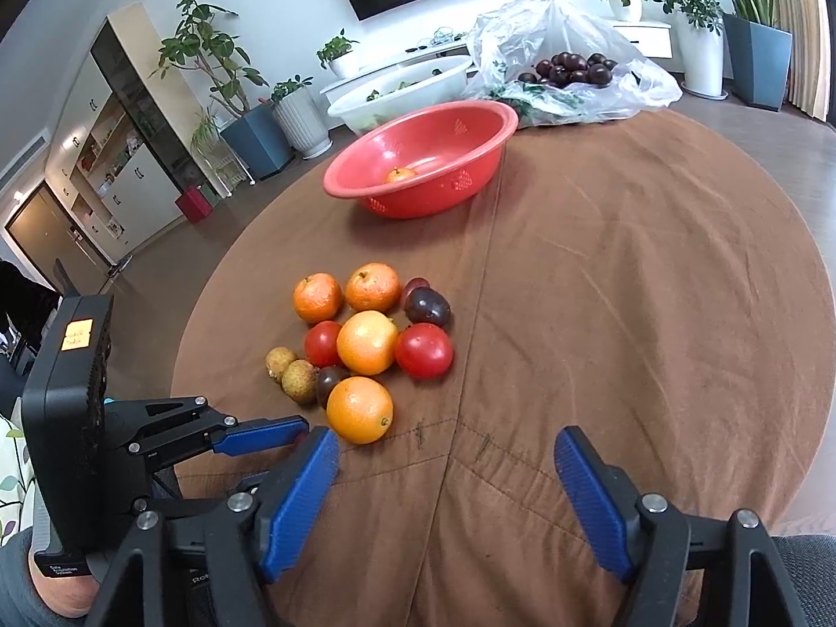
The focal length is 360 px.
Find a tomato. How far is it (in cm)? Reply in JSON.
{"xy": [422, 347], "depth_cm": 19.3}
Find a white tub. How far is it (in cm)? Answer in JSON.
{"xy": [361, 115], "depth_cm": 39.9}
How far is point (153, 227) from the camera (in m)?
2.854
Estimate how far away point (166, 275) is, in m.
2.047
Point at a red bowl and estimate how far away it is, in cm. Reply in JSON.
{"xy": [454, 143], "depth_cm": 36.5}
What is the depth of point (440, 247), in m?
0.278
